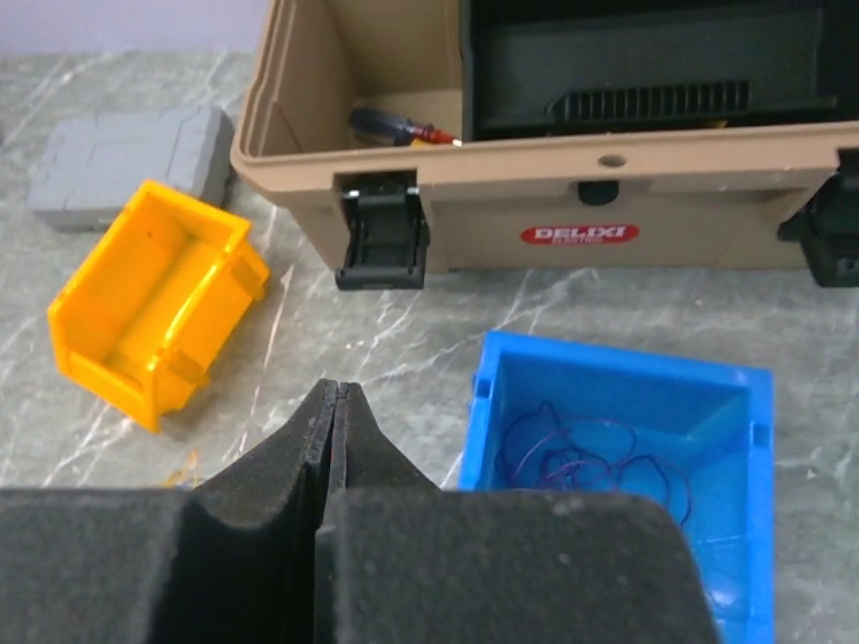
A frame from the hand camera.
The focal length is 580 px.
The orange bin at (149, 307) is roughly 132 mm across.
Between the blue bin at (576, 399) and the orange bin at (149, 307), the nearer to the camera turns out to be the blue bin.
